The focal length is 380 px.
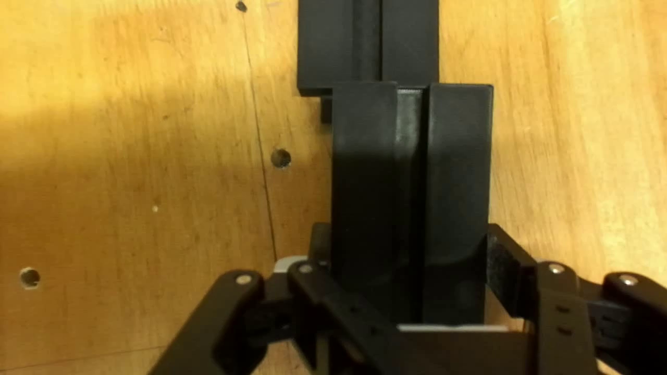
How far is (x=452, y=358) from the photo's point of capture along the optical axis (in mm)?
86

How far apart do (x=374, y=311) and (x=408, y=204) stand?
0.232 ft

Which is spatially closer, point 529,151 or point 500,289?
point 500,289

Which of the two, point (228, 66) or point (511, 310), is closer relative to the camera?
point (511, 310)

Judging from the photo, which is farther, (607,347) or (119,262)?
(119,262)

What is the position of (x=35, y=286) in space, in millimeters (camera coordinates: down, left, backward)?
(46, 143, -182)

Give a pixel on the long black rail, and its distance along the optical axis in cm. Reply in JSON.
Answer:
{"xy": [323, 41], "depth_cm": 17.8}

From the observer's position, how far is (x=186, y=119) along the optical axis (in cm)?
18.6

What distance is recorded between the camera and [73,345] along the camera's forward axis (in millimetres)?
180

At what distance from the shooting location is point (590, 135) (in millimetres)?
182

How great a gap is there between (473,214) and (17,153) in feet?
0.70

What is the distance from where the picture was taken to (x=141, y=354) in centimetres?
18.0

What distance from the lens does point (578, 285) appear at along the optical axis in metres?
0.11

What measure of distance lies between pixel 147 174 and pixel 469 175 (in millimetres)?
147

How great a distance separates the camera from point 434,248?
151 millimetres

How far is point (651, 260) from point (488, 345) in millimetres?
142

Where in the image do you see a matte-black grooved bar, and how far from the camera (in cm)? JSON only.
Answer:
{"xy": [458, 157], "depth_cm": 15.1}

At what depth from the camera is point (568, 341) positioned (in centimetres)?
8.3

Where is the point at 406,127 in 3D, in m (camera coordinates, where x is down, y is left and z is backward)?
(-0.026, -0.029, -0.157)
